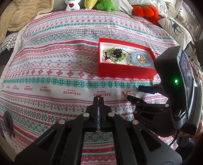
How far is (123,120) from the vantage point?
0.071 metres

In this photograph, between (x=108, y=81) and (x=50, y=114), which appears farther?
(x=108, y=81)

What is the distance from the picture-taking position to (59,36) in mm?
236

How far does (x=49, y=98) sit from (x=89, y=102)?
96mm

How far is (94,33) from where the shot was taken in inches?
10.16

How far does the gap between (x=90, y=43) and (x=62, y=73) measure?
0.140m

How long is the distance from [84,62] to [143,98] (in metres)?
0.187

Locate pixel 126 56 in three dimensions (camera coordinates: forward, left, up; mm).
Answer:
(196, -77, 63)

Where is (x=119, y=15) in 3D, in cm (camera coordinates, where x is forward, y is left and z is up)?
(34.0, -13.0, 39.5)

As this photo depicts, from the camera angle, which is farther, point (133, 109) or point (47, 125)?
point (133, 109)

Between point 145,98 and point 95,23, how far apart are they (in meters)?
0.370

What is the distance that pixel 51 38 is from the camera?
23.5 cm

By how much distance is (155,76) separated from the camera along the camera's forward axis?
0.216 meters

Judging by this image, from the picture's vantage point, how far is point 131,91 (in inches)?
7.51

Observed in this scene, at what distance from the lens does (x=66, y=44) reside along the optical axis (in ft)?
0.744

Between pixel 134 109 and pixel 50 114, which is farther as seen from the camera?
pixel 134 109

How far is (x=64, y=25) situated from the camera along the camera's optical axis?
28.6 cm
